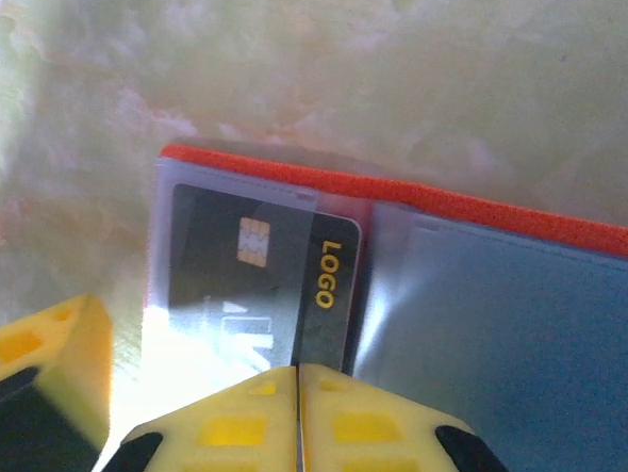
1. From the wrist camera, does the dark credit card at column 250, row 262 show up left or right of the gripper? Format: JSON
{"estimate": "left"}
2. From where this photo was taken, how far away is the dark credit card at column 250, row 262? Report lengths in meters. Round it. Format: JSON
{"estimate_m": 0.11}
